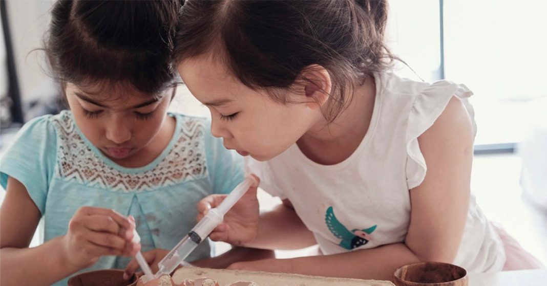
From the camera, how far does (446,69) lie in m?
3.26

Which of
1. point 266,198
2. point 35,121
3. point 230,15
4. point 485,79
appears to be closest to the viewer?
point 230,15

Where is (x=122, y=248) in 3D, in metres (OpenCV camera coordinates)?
(-0.19, 0.13, 0.76)

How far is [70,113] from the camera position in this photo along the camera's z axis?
1.04 m

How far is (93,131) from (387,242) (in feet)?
1.54

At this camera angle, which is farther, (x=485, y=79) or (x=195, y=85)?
(x=485, y=79)

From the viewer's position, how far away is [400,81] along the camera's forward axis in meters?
0.87

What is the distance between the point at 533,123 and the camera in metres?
2.52

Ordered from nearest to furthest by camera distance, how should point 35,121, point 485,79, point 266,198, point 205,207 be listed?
point 205,207
point 35,121
point 266,198
point 485,79

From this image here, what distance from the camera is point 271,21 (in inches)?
27.4

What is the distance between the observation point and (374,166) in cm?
86

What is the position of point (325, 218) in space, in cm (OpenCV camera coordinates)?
(8, 12, 94)

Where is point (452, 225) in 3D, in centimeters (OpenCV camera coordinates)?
(24, 11, 81)

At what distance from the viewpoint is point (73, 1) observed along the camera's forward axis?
33.8 inches

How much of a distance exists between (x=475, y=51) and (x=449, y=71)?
0.17m

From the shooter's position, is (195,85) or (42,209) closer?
(195,85)

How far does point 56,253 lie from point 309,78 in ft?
1.38

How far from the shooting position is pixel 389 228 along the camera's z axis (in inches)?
35.0

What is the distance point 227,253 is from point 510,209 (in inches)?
69.9

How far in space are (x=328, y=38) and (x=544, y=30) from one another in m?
2.89

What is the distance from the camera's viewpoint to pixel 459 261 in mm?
977

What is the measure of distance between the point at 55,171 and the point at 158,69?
28 centimetres

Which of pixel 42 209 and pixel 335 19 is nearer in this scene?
pixel 335 19
